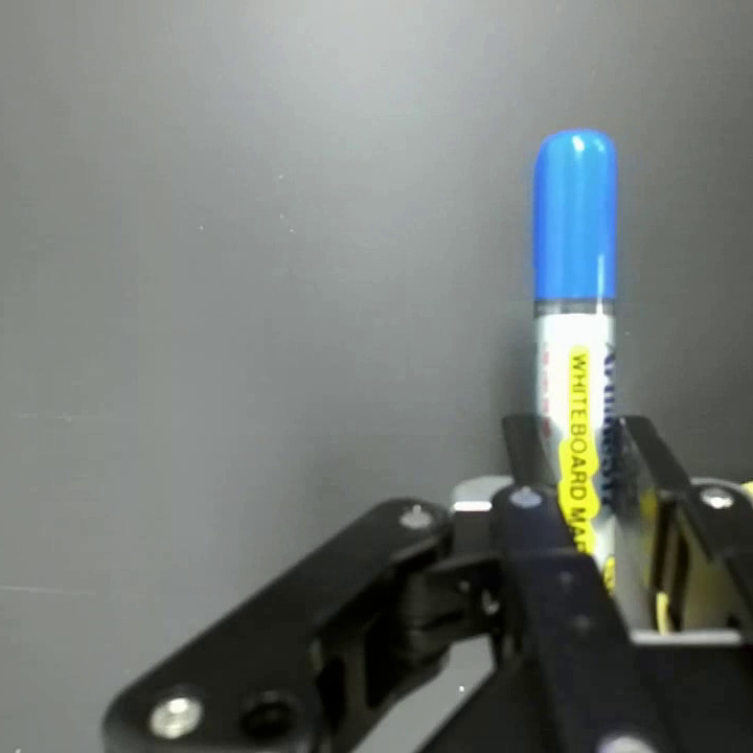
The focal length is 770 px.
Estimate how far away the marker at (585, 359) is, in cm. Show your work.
True size ≈ 1.7 cm
Opposite edges: (536, 359), (614, 359)
Size in the image = 614 - 536 = 78 px
Depth = focal length * true size / size in the image = 770 * 1.7 / 78 = 16.8 cm
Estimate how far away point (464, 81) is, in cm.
28.0
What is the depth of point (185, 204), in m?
0.272
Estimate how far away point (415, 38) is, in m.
0.280
